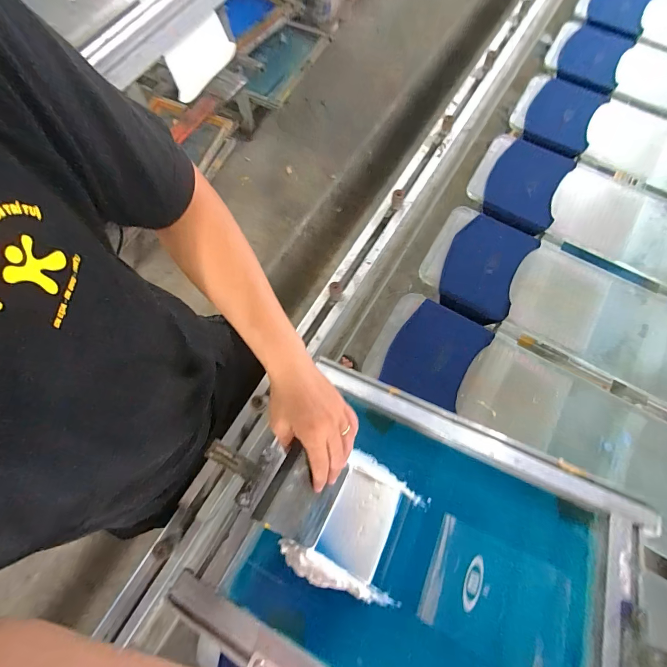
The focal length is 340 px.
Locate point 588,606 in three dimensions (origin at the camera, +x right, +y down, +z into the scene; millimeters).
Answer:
(293, 313, 384)

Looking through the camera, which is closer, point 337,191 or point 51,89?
point 51,89

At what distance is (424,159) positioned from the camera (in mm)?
730

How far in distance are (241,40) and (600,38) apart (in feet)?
4.94

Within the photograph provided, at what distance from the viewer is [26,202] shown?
0.624ft

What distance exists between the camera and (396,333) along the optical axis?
61.6cm

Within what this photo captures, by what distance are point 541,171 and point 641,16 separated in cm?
64.5

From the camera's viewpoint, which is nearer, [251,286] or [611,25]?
[251,286]

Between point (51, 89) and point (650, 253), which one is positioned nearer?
point (51, 89)

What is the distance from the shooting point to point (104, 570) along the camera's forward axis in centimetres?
99.6

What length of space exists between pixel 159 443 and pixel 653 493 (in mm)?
718

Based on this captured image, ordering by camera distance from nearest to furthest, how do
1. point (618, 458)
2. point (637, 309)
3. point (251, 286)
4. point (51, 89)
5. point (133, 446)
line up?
point (51, 89) → point (133, 446) → point (251, 286) → point (618, 458) → point (637, 309)

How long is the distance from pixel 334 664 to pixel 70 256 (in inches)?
18.88

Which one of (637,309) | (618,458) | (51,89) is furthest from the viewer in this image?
(637,309)

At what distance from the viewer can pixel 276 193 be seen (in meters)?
1.78

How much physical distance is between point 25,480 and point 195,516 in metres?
0.33

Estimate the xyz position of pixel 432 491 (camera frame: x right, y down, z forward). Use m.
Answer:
(0.139, 0.222, 0.471)

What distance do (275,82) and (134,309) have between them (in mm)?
1869

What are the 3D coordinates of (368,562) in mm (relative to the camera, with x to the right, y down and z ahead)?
(44, 289, 424)

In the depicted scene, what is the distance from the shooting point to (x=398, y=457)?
19.80 inches

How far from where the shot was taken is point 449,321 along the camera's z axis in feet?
2.02

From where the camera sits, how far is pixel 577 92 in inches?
32.40

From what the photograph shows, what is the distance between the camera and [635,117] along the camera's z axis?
2.628 ft
